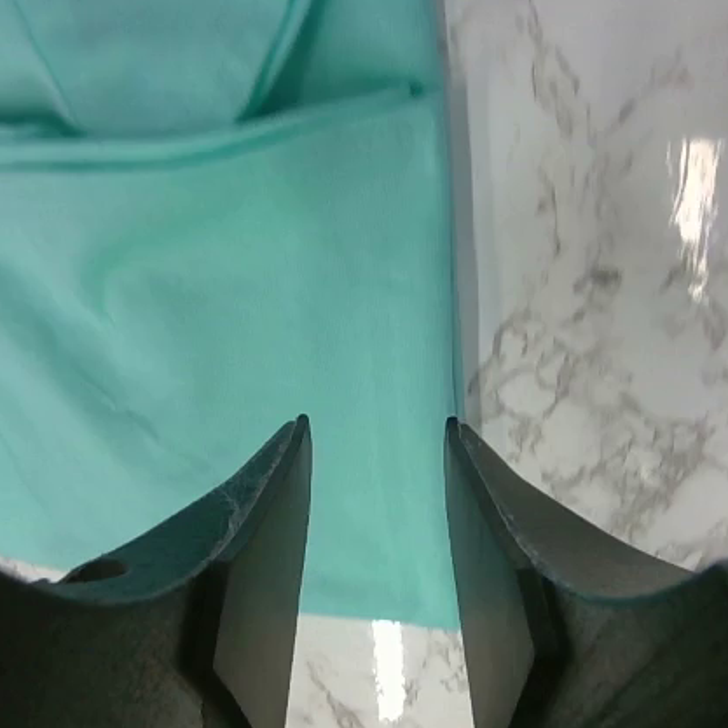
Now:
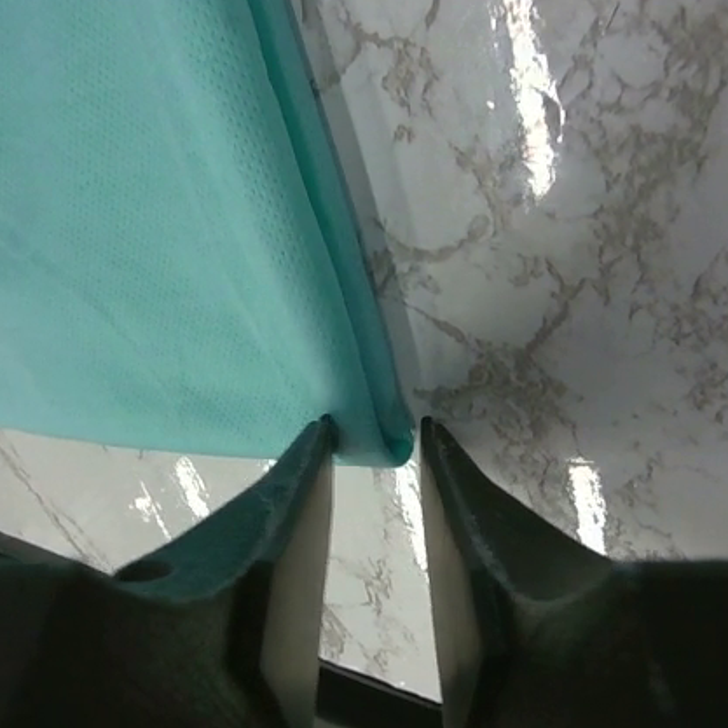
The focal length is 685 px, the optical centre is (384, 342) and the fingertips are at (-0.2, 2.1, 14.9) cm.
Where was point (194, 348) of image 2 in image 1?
[336, 553]
